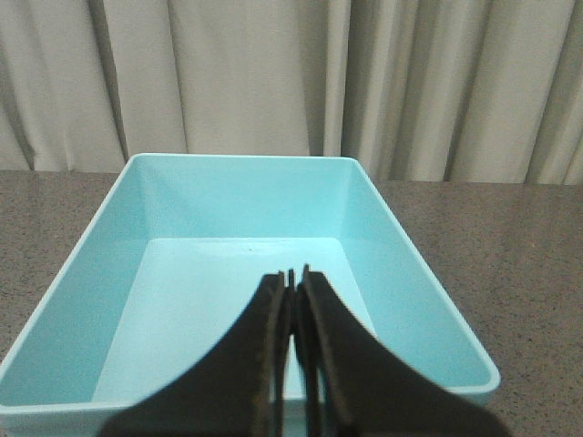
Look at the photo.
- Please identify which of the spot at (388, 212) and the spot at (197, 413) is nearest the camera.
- Pretty sure it's the spot at (197, 413).
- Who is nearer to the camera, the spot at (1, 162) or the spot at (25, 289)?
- The closer one is the spot at (25, 289).
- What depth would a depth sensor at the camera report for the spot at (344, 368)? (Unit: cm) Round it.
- I'd say 7 cm.
